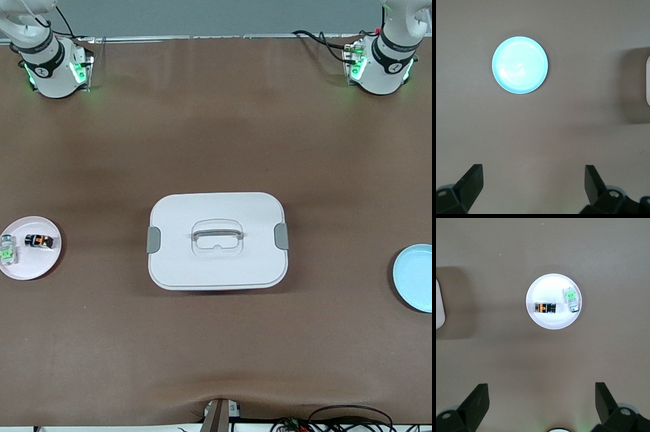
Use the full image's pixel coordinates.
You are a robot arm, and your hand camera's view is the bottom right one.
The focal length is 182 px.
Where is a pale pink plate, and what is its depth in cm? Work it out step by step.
Pixel: (552, 325)
Endpoints: (533, 281), (573, 321)
Size in pixels = √((573 - 533)² + (321 - 281)²) = 57 px
Physical size ≈ 18.6 cm
Distance from the camera = focal length · physical size / size in pixels = 182 · 18.6 / 57 = 59.4 cm
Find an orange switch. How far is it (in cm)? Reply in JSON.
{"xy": [545, 308], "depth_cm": 58.4}
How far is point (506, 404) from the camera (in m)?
0.714
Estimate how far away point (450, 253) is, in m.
0.601
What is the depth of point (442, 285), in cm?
62.6
